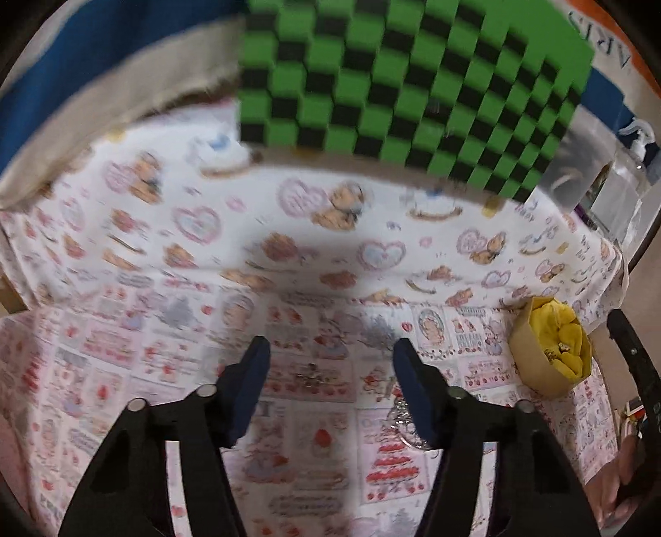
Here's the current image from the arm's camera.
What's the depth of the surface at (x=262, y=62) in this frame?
Close to 70 millimetres.
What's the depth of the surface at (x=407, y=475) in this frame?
Close to 131 millimetres.
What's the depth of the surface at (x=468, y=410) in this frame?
Close to 64 millimetres.
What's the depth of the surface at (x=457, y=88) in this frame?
Close to 76 millimetres.
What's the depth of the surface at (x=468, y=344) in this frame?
Close to 212 millimetres.
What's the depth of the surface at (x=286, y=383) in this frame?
Close to 164 millimetres.
